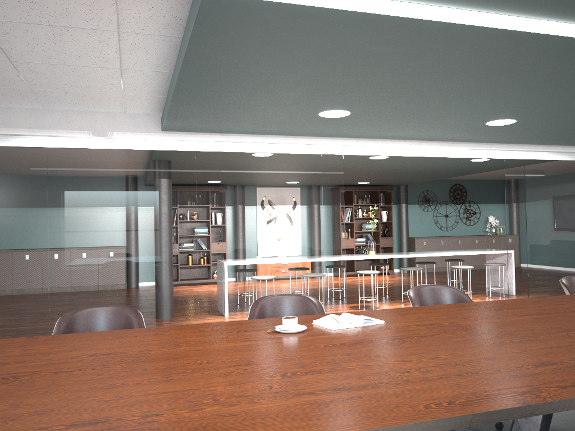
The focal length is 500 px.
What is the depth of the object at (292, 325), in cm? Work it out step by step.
Endpoints: (274, 327), (306, 327)
Real span ≈ 14.0 cm
Span in pixels = 306 - 274 = 32 px
Depth = focal length × real span / span in pixels = 500 × 14.0 / 32 = 218.8 cm
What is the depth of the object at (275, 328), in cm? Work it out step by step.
Endpoints: (267, 330), (289, 330)
Real span ≈ 9.6 cm
Span in pixels = 289 - 267 = 22 px
Depth = focal length × real span / span in pixels = 500 × 9.6 / 22 = 218.2 cm
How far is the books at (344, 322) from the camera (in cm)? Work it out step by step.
Endpoints: (313, 324), (384, 322)
Real span ≈ 32.8 cm
Span in pixels = √((384 - 313)² + (324 - 322)²) = 71 px
Depth = focal length × real span / span in pixels = 500 × 32.8 / 71 = 231.0 cm
